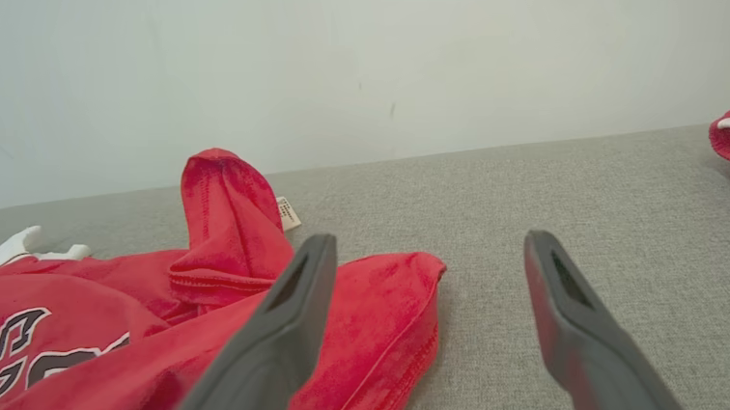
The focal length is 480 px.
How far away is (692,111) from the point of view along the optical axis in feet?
1.580

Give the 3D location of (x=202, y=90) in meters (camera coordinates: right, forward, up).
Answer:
(-0.196, 0.617, 0.141)

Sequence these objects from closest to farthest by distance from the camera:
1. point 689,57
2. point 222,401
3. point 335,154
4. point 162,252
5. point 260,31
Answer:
point 222,401
point 162,252
point 689,57
point 260,31
point 335,154

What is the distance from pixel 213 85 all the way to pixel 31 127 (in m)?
0.287

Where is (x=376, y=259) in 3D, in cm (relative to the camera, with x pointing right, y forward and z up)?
(0.6, 23.6, -2.6)

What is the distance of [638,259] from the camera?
0.233 m

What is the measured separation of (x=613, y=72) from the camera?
485mm

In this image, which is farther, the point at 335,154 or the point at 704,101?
the point at 335,154

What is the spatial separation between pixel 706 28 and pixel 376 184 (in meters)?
0.387

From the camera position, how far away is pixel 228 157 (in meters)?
0.312

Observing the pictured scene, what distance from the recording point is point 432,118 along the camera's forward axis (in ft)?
1.848

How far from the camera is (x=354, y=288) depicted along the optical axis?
0.733ft

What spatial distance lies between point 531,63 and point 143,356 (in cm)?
45.6

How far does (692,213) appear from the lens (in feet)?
0.834

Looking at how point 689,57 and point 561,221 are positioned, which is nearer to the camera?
point 561,221

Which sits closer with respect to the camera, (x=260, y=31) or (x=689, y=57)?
(x=689, y=57)

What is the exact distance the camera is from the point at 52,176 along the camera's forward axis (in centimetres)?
74.5

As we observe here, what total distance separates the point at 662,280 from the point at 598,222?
5.8cm

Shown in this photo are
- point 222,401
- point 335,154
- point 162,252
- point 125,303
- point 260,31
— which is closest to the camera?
point 222,401

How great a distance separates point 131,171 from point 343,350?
60.0 centimetres

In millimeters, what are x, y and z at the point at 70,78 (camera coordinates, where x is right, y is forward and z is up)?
(-367, 655, 160)

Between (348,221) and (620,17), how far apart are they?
36.6 centimetres

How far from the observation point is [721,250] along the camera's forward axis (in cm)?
22.4
